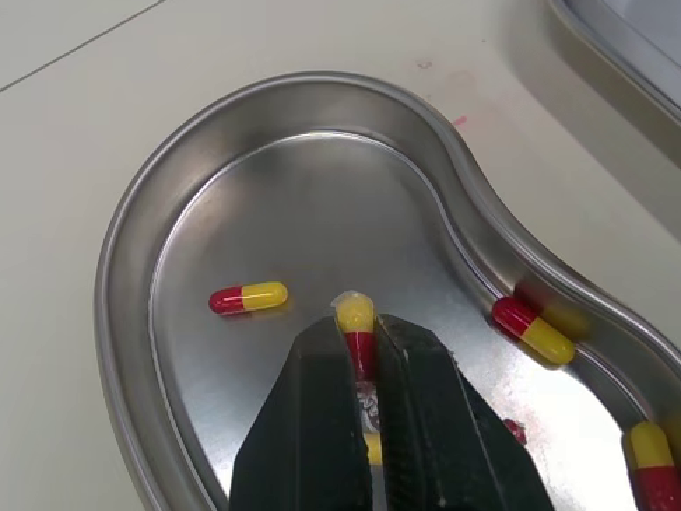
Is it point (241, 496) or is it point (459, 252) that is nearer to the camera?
point (241, 496)

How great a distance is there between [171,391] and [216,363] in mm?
15

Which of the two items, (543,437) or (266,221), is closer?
(543,437)

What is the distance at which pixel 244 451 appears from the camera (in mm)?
67

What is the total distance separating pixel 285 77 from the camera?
0.173 metres

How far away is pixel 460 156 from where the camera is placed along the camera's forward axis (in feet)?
0.495

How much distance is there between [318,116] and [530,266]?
0.081 metres

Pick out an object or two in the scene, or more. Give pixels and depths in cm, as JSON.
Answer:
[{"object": "red-yellow capsule", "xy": [354, 325], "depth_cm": 10.8}]

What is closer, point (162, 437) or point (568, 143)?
point (162, 437)

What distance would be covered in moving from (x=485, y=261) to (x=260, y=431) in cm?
9.8

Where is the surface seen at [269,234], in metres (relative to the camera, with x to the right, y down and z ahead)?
(-0.022, -0.006, 0.170)

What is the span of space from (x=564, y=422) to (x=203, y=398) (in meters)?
0.094

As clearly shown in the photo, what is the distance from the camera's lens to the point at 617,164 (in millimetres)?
169

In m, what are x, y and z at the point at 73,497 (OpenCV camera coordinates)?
(-0.075, 0.068, 0.148)

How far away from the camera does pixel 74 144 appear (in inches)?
8.15

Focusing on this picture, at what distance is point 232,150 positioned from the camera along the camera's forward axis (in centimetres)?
18.0

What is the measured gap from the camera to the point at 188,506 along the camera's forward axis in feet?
0.435

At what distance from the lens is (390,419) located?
82mm
